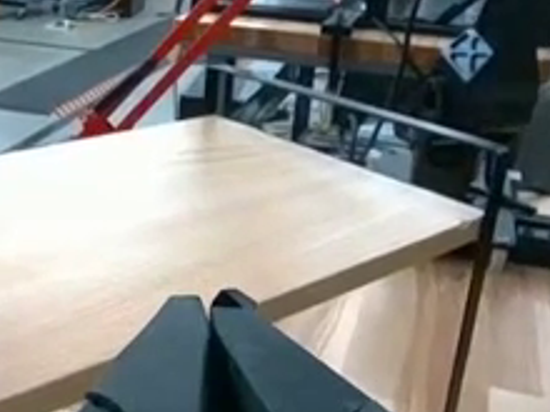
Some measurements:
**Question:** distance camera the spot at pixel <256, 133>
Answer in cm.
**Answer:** It's about 49.7 cm away.

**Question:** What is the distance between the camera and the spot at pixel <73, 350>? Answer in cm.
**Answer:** 25.7 cm, roughly.

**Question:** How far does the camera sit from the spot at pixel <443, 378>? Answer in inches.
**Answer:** The spot at pixel <443, 378> sits about 21.2 in away.

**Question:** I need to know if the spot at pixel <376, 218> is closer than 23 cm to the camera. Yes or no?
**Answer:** no

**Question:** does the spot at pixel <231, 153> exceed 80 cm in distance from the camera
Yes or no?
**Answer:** no

